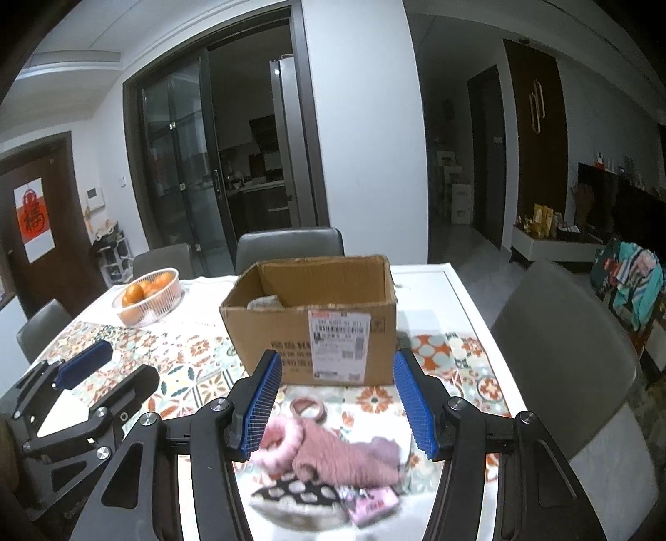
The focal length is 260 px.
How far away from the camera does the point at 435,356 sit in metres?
0.396

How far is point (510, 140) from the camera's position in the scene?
174.7 cm

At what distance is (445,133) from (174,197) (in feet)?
11.508

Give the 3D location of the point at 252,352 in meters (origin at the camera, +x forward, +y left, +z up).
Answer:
(0.346, 0.122, -0.094)

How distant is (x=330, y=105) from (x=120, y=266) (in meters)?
2.058

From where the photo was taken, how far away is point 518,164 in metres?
1.706

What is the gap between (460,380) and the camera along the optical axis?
342 millimetres

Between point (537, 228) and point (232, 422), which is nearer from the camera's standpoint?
point (232, 422)

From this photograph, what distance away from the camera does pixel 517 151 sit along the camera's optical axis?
5.444 feet

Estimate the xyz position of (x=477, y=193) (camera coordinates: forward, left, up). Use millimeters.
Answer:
(2835, -1837, 1219)

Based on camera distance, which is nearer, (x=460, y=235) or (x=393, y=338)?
(x=393, y=338)

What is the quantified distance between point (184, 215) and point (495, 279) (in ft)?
8.557

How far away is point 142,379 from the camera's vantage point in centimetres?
10.5

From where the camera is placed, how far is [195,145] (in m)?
1.400

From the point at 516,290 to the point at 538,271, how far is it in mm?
75

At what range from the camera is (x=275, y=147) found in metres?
3.186

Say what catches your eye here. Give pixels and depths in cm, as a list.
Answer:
- black-and-white dotted cloth (296, 497): 18.4 cm
- small pink packet (375, 506): 18.5 cm
- pink tape roll (308, 408): 33.8 cm
- fluffy pink scrunchie (277, 447): 25.2 cm
- open cardboard box (316, 316): 29.9 cm

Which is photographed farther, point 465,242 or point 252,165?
point 252,165
